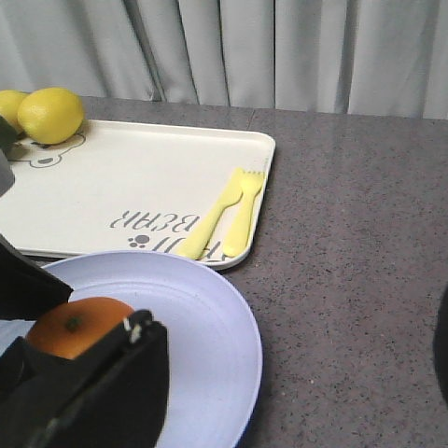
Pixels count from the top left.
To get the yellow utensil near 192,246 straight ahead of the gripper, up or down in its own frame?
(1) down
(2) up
(1) down
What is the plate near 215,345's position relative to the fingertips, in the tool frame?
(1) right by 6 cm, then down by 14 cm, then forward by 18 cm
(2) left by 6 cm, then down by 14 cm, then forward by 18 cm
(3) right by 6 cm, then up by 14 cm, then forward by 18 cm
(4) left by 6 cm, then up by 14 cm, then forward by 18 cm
(2) left by 6 cm, then down by 14 cm, then forward by 18 cm
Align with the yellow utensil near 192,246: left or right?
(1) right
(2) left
(2) left
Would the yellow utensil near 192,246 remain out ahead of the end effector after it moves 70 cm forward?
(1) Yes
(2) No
(2) No
